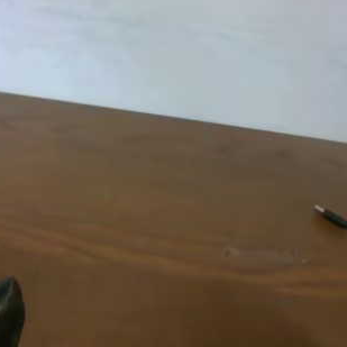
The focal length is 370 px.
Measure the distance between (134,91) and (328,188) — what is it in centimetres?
33.9

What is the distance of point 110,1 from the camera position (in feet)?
1.793

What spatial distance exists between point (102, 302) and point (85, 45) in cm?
42.8

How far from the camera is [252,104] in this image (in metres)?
0.590

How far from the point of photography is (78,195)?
1.341 feet

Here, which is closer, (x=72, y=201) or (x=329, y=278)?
(x=329, y=278)

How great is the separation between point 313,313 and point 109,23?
48.4 centimetres

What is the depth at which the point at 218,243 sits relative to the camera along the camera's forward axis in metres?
0.360

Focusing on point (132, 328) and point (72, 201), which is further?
point (72, 201)

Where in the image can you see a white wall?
[203,46]

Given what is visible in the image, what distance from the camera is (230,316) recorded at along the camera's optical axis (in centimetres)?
28.6

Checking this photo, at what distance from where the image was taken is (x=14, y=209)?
37.9 cm

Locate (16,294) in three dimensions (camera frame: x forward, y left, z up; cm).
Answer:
(9.3, 3.9, -3.0)

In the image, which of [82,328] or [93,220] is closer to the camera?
[82,328]

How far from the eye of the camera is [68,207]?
0.390m

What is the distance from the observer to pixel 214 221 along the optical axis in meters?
0.388

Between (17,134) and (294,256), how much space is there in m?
0.397

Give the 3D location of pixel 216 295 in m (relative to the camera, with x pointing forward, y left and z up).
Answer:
(0.303, -0.036, -0.103)
